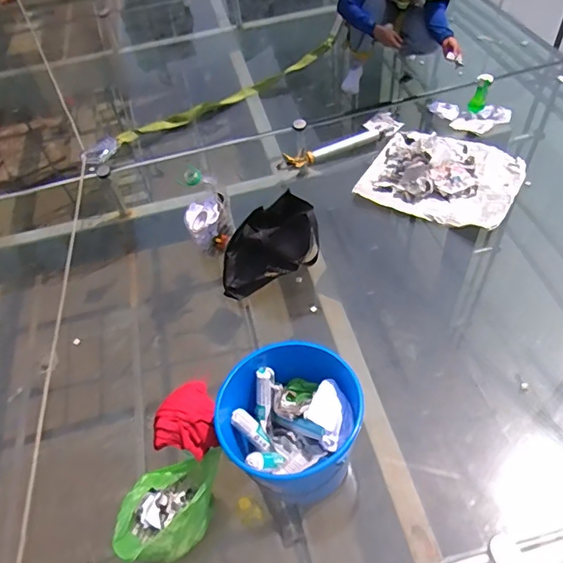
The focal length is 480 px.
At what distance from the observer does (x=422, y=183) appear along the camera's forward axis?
2.065 meters

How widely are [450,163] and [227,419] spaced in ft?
5.113

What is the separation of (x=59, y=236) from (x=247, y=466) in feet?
5.931

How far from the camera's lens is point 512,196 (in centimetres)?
200.6

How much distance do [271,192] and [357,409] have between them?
1.817 m

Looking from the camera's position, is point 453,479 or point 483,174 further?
point 483,174

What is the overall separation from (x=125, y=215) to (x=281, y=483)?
2.065 metres

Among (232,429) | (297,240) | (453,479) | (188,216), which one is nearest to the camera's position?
(232,429)

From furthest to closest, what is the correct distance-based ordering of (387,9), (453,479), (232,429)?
(387,9) > (453,479) > (232,429)

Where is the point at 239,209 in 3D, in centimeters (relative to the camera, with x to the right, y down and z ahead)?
(-23.9, -41.1, 271.6)

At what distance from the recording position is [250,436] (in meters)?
1.241

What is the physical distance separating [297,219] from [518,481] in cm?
105.5

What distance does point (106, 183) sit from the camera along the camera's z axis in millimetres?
2683

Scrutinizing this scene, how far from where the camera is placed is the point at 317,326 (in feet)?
7.595

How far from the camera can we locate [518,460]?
139.7 centimetres

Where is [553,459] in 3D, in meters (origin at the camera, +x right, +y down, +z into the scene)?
(0.803, 0.524, 1.401)

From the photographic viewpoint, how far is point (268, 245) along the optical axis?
1.688 m

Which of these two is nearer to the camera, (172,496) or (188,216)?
(172,496)

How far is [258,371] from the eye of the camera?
127.6cm

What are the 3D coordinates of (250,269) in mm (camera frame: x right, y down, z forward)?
(-117, -46, 1769)

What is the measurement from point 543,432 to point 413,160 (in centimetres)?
123.9

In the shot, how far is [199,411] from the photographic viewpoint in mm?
1281

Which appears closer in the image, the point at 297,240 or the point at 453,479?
the point at 453,479
